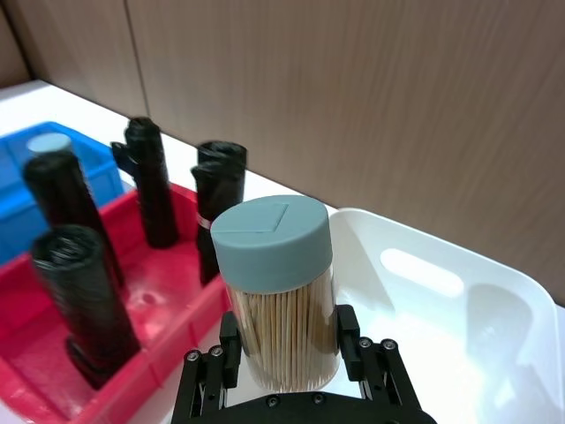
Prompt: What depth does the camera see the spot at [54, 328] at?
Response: Around 34.8 centimetres.

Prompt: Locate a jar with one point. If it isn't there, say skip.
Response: [278, 292]

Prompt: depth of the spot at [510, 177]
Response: Around 36.4 centimetres.

